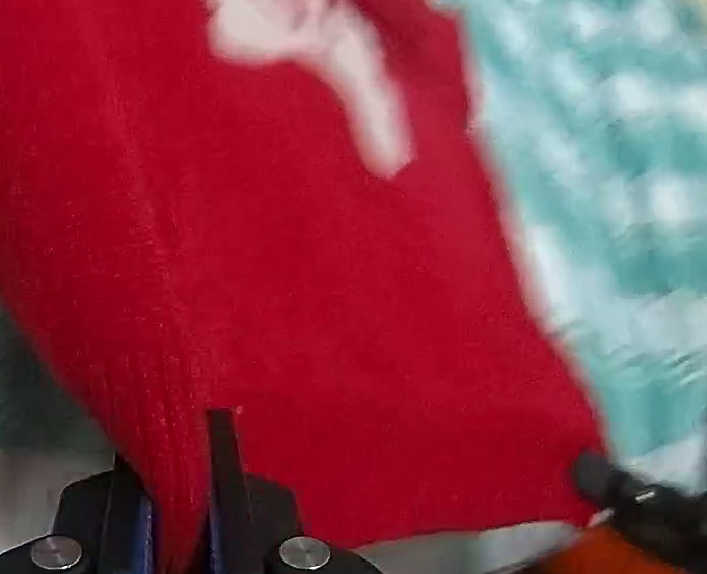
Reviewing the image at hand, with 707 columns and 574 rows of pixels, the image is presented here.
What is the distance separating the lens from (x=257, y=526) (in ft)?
0.292

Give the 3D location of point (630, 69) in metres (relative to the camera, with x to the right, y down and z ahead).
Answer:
(0.450, -0.320, 0.897)

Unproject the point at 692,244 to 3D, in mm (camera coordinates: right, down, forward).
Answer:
(470, -50, 786)

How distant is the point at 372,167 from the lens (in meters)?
0.266

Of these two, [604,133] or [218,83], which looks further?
[604,133]

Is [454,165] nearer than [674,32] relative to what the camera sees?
Yes

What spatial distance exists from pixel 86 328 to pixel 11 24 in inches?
3.37

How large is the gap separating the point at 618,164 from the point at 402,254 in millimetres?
654

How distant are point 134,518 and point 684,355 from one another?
74.4 centimetres

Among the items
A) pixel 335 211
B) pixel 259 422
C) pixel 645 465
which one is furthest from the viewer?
pixel 645 465

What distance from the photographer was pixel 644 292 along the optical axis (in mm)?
712

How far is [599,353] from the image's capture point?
0.514 metres

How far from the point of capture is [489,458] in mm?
256

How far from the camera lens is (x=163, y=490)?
0.095 metres

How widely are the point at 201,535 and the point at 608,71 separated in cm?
97.0

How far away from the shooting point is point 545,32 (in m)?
0.819

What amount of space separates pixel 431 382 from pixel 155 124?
138mm

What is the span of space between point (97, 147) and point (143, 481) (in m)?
0.080

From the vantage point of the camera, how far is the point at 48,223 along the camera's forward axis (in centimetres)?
12.0

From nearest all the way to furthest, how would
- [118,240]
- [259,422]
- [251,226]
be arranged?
1. [118,240]
2. [259,422]
3. [251,226]

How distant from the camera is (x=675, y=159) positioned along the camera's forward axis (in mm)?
832

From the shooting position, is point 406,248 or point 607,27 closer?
point 406,248

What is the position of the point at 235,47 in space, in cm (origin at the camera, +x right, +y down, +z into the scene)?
(-4.1, -8.9, 22.4)
